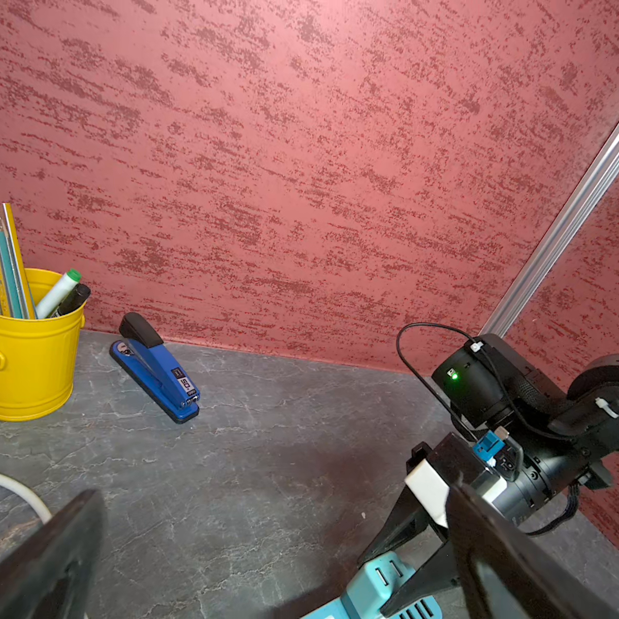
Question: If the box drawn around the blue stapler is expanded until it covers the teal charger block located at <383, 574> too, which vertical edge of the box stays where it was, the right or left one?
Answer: Left

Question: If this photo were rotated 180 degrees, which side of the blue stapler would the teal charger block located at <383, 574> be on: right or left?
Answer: Left

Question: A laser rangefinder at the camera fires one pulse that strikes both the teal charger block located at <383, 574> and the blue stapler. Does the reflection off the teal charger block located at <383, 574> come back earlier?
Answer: Yes

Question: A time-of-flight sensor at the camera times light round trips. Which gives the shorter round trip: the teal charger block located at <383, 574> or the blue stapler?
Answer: The teal charger block

